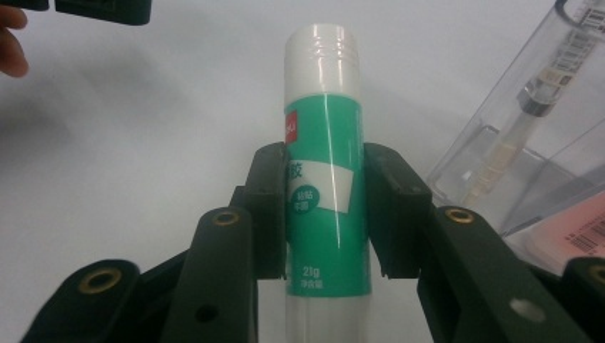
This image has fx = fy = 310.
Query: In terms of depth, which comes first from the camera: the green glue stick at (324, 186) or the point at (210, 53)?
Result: The green glue stick at (324, 186)
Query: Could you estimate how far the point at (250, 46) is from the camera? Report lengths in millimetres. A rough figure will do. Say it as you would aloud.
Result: Two hundred fourteen millimetres
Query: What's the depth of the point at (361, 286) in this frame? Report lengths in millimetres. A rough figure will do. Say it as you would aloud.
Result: Seventy-three millimetres
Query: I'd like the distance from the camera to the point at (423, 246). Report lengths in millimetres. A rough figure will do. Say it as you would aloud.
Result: Seventy-two millimetres
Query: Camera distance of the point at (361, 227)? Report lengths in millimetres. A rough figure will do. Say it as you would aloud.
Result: Seventy-six millimetres
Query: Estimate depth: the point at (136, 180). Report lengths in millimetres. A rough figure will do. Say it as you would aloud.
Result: One hundred seventy millimetres
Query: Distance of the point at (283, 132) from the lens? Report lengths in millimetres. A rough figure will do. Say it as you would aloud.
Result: One hundred eighty-one millimetres
